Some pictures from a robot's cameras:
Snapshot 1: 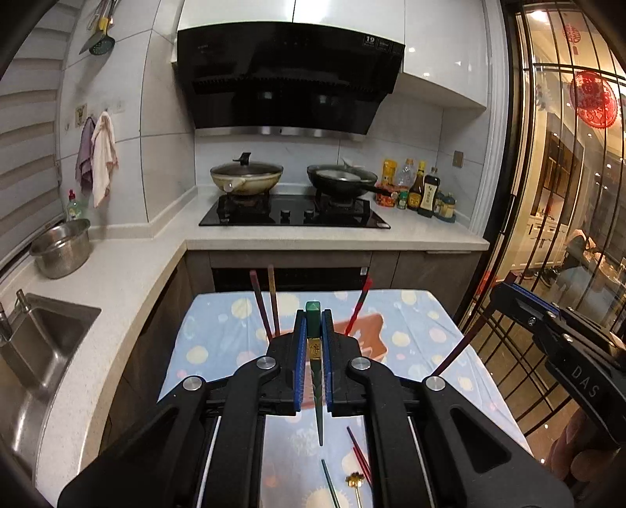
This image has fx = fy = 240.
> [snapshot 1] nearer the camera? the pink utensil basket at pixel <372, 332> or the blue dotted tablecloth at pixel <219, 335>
The pink utensil basket.
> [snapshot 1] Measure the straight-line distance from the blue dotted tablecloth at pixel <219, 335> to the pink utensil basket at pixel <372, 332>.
They're about 317 mm apart.
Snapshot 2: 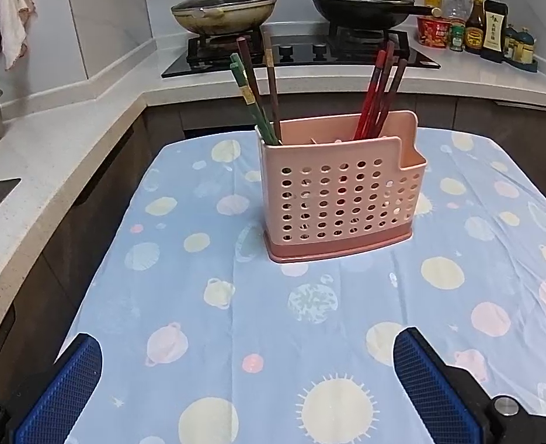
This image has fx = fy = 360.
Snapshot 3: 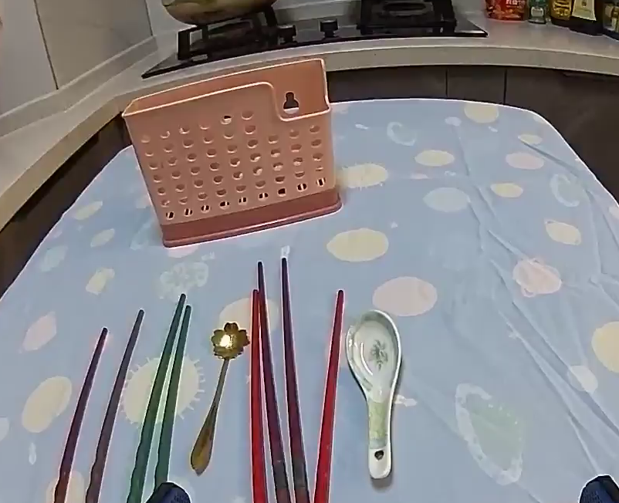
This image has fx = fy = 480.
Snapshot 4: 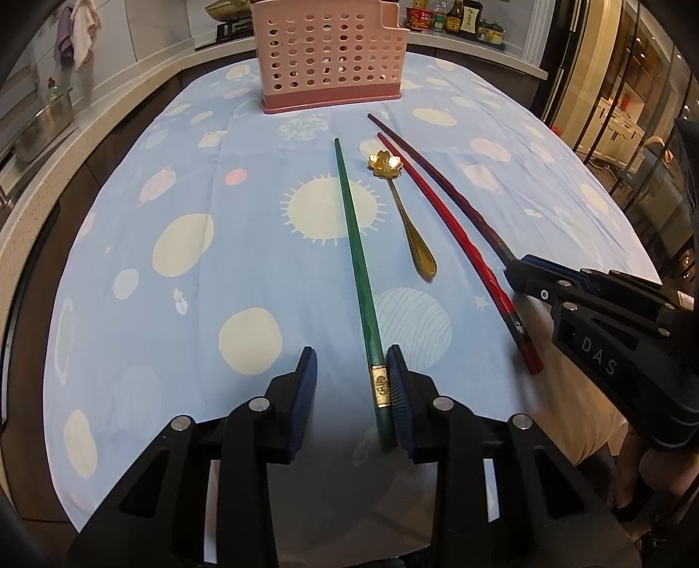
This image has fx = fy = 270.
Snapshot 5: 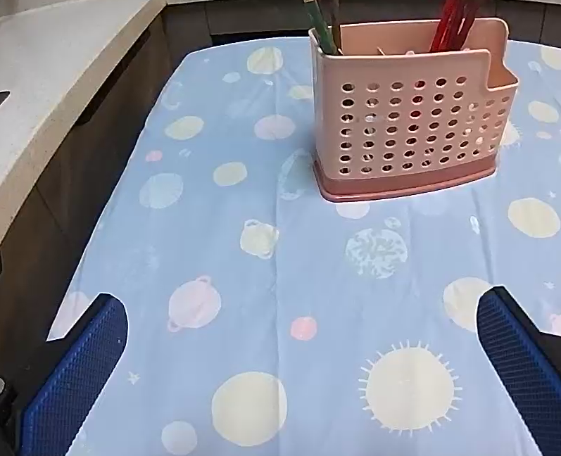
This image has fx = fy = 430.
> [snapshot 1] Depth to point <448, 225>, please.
1097 mm, roughly.
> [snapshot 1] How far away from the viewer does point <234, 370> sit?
Depth: 400 mm.
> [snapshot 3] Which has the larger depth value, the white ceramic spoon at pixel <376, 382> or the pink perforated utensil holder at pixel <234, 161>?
The pink perforated utensil holder is the more distant one.
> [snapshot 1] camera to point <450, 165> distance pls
Estimated at 1200 mm.
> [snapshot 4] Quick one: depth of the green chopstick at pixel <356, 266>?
151 mm or so.
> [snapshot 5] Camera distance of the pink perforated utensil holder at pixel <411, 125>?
I'd say 318 mm.
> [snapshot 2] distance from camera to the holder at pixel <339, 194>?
339 mm, roughly.
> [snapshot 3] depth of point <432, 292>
The depth is 360 mm.
